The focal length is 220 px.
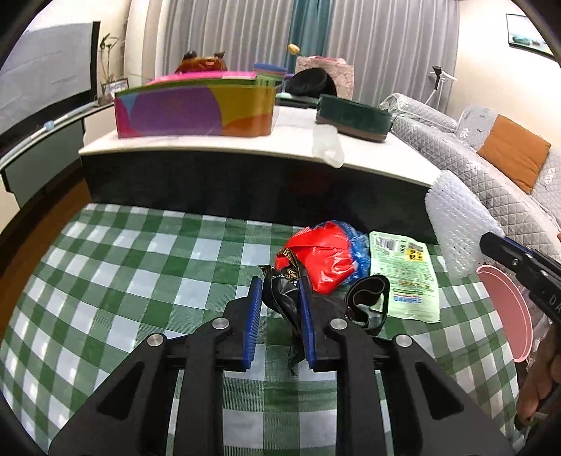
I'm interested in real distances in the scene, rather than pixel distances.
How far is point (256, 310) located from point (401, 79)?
2372 millimetres

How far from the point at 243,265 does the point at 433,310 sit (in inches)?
8.95

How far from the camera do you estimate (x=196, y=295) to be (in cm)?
18.9

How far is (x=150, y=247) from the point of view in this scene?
0.736 feet

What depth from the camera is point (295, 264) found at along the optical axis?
13.0cm

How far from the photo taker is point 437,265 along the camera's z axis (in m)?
0.26

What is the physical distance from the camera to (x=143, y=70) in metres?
1.09

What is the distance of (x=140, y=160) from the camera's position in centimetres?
22.2

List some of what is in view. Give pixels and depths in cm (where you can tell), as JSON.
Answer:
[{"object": "green checked cloth", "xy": [140, 274], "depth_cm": 19.3}, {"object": "crumpled black wrapper", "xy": [280, 298], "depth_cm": 10.9}, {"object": "pale green packet", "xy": [406, 276], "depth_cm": 22.0}, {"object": "black band", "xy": [368, 298]}, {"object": "red plastic bag", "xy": [319, 255], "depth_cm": 19.7}, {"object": "roll", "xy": [455, 228], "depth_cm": 13.9}]

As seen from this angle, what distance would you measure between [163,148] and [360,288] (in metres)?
0.26

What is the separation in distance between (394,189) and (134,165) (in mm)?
330

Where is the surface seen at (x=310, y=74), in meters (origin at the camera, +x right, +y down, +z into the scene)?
(0.089, -0.465, 0.528)

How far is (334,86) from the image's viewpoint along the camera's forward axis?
1.748ft

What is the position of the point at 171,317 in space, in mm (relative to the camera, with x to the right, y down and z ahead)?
(-98, 80, 165)

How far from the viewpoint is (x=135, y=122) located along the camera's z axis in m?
0.22

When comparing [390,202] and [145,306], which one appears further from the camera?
[390,202]

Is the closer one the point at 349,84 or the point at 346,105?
the point at 346,105

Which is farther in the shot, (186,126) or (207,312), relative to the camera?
(186,126)
